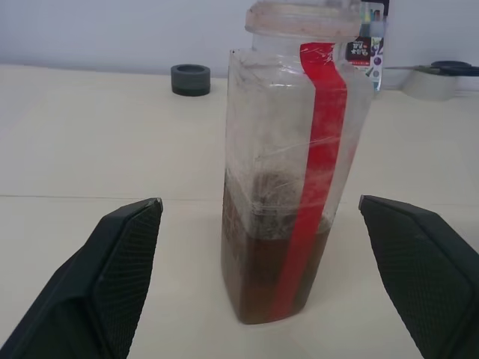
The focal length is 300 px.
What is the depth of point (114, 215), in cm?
8.0
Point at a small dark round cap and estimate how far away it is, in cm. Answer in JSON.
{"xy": [190, 78], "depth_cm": 47.5}
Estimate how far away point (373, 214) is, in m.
0.095
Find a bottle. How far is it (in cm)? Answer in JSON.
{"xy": [300, 101], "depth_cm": 10.0}
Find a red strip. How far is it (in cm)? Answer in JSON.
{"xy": [316, 55], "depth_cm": 10.3}
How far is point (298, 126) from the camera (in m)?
0.105
